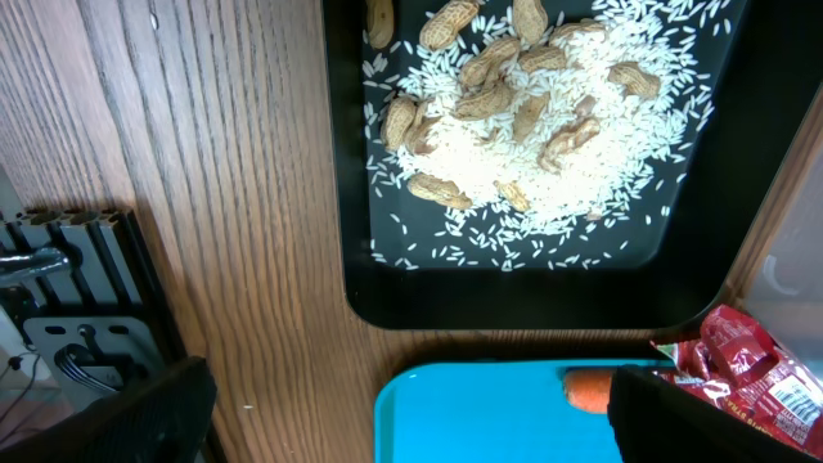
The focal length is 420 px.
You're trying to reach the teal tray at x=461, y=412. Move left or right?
Right.
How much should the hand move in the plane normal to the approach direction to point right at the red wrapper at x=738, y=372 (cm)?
Move 18.3 cm right and 10.0 cm down.
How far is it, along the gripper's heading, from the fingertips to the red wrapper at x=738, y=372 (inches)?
It's 4.1 in.
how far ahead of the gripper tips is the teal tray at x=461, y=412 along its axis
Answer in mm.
Approximately 149 mm.
